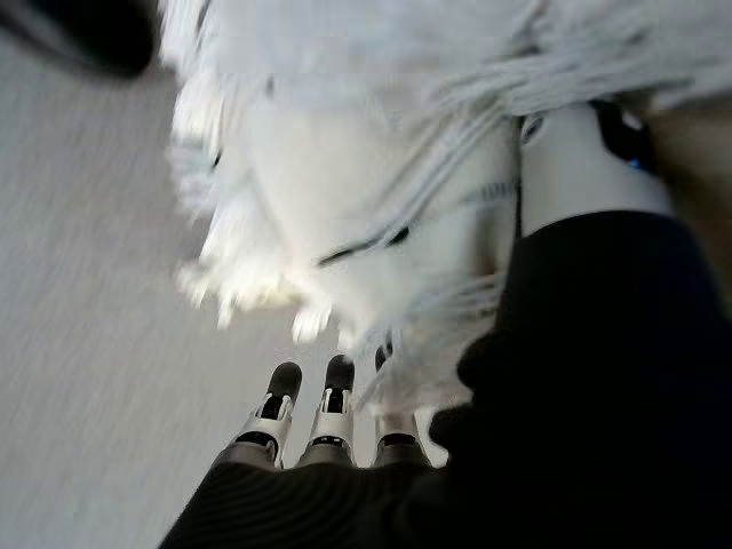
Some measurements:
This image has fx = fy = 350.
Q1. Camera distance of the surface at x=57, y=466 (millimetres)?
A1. It's about 233 mm away.

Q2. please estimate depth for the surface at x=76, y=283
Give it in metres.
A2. It's roughly 0.223 m from the lens.

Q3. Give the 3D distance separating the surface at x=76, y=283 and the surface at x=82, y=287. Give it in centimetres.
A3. Looks like 0.5 cm.

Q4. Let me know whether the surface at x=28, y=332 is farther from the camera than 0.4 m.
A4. no

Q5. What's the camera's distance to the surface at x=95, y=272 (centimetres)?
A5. Roughly 22.6 cm from the viewpoint.

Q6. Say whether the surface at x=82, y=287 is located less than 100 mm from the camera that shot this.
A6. no

